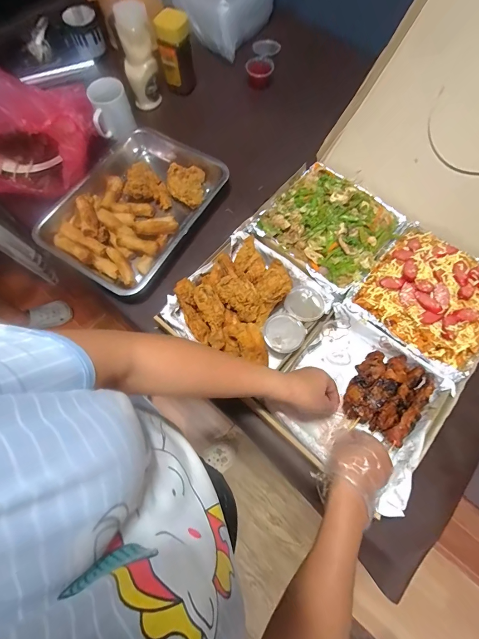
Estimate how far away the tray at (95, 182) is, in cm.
63.6
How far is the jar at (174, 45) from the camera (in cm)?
72.0
